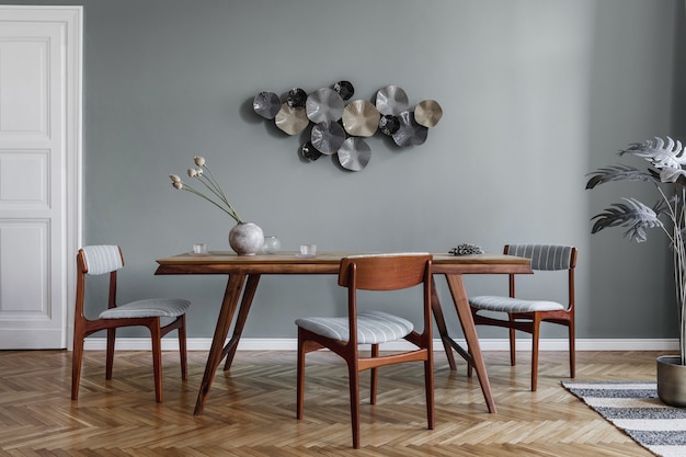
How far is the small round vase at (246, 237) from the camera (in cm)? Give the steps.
Edge pixels: (228, 239), (264, 239)
Physical span ≈ 18.2 cm
Span in pixels = 264 − 228 = 36 px
Focal length ≈ 640 px
Depth = focal length × physical span ÷ span in pixels = 640 × 18.2 ÷ 36 = 323.6 cm
